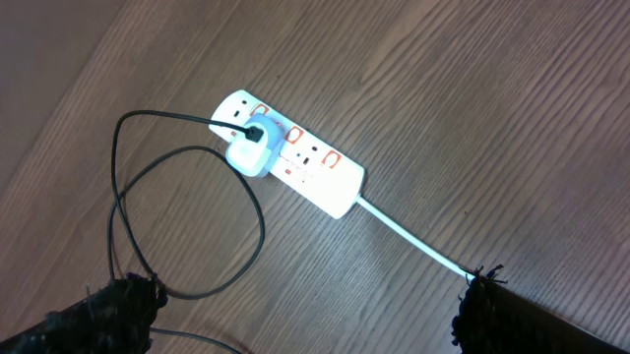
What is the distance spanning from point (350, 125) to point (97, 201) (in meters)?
0.381

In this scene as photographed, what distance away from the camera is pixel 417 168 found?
0.368 meters

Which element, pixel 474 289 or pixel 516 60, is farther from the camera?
pixel 516 60

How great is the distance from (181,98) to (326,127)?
8.38 inches

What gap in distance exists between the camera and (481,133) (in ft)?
1.167

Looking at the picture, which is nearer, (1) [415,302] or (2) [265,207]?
(1) [415,302]

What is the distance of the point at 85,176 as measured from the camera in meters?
0.473

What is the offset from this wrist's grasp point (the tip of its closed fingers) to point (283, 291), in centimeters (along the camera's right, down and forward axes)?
(-3.5, 10.7, 29.6)

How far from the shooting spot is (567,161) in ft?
1.097

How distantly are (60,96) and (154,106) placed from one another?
0.559 feet

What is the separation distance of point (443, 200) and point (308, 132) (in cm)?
17.3

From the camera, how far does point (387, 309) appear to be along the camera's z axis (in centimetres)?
36.2

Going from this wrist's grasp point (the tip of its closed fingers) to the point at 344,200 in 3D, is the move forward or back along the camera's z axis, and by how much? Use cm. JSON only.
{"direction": "forward", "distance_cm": 26.5}

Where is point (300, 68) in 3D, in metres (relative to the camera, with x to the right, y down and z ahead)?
(-0.015, -0.138, 0.412)

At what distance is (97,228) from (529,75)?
0.592 meters

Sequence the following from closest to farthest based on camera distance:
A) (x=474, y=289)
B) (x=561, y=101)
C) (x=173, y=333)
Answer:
(x=474, y=289)
(x=561, y=101)
(x=173, y=333)

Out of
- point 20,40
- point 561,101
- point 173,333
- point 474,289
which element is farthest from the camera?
point 20,40

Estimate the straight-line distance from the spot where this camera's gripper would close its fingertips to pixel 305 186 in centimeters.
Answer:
27.7

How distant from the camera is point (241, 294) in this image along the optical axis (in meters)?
0.402

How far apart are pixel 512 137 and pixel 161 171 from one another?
17.37 inches

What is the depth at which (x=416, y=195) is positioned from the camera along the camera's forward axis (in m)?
0.365

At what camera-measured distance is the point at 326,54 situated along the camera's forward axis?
15.98 inches

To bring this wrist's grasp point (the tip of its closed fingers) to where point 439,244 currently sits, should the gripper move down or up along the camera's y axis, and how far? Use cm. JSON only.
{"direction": "down", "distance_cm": 4.2}

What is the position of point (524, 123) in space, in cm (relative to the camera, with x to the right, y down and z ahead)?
(23.2, -5.7, 34.7)

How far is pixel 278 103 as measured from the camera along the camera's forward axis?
1.359ft

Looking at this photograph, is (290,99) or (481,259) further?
(290,99)

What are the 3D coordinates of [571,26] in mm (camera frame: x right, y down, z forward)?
(283, -163, 345)
